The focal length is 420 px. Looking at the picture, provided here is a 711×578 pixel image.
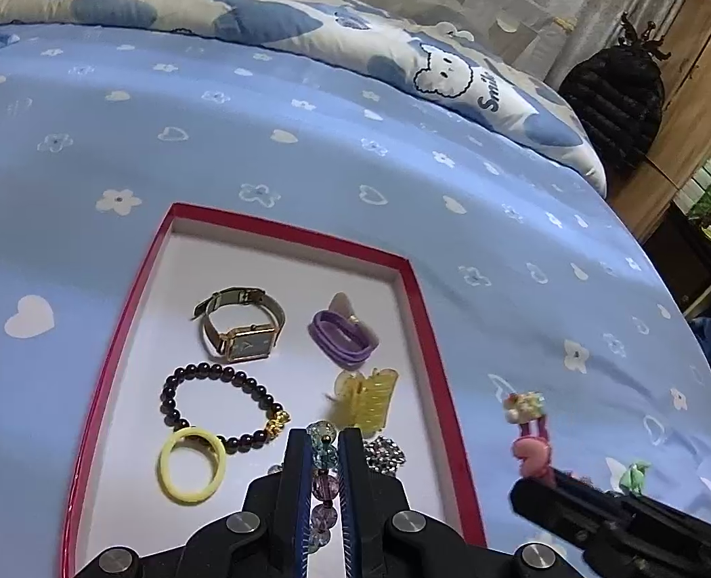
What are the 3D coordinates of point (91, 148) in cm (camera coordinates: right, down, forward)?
(-28.1, -16.2, 37.2)

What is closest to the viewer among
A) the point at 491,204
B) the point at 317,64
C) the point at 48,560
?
the point at 48,560

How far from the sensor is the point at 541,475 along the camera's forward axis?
16.7 cm

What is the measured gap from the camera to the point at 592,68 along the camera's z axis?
1.803 meters

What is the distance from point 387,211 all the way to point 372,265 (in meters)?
0.126

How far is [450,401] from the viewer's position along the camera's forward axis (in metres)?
0.272

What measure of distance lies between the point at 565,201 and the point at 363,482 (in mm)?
953

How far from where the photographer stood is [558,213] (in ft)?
2.550

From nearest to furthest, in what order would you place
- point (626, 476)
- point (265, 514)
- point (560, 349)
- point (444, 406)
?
point (265, 514), point (444, 406), point (626, 476), point (560, 349)

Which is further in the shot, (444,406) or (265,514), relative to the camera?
(444,406)

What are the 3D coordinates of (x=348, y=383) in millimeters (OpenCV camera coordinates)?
(-4, 58, 254)

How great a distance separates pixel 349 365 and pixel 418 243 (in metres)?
0.205

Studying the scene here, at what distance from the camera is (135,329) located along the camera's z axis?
243 mm

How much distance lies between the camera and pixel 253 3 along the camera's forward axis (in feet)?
2.644

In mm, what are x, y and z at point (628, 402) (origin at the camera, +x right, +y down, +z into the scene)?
(335, 125, 416)

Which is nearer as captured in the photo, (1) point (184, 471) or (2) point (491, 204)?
(1) point (184, 471)

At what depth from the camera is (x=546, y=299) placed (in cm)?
50.0

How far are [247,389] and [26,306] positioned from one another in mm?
167

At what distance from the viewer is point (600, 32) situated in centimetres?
177.8

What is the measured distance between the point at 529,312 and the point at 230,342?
347mm

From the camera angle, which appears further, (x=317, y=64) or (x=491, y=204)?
(x=317, y=64)

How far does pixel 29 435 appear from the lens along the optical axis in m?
0.164

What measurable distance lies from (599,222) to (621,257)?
134mm
